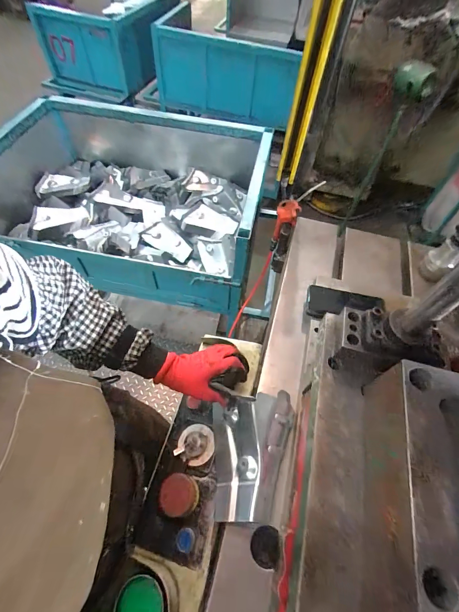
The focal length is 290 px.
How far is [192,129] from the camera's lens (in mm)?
1170

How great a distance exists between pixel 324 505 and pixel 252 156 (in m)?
1.21

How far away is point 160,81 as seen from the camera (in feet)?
6.67

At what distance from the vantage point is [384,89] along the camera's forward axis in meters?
1.80

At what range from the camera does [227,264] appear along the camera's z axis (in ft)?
3.55

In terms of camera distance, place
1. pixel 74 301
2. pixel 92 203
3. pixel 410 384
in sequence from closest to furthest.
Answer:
pixel 410 384 < pixel 74 301 < pixel 92 203

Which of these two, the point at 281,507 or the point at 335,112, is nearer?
the point at 281,507

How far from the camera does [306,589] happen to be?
315 millimetres

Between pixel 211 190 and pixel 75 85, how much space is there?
1.57 m

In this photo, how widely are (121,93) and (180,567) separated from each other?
256.0 centimetres

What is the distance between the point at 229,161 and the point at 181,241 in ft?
1.40

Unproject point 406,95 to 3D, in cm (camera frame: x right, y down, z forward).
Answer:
(98.8, -117.5, 162.0)

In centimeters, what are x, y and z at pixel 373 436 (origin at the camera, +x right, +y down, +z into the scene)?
(19.1, 17.3, 38.6)

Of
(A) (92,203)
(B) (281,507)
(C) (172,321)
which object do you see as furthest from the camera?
(C) (172,321)

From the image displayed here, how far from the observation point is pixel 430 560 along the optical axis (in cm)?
24.8

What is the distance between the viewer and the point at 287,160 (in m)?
0.80

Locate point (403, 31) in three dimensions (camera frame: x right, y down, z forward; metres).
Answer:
(1.137, -1.788, 1.895)

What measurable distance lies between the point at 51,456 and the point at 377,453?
36.7 centimetres

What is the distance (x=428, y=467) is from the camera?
11.57 inches

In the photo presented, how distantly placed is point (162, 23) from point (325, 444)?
7.713 feet

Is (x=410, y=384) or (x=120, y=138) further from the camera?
(x=120, y=138)

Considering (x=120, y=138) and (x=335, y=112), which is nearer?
(x=120, y=138)

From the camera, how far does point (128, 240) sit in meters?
1.08
